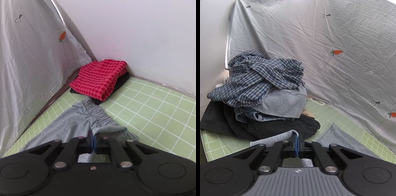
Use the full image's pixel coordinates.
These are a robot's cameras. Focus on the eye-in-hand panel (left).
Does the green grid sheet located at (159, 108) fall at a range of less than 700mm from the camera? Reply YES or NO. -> YES
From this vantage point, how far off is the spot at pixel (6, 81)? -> 43.6cm
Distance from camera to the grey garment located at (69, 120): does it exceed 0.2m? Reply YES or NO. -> YES
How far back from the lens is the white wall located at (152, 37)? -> 25.9cm
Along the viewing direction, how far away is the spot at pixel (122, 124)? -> 31.7cm
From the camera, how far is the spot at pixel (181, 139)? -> 20.1cm
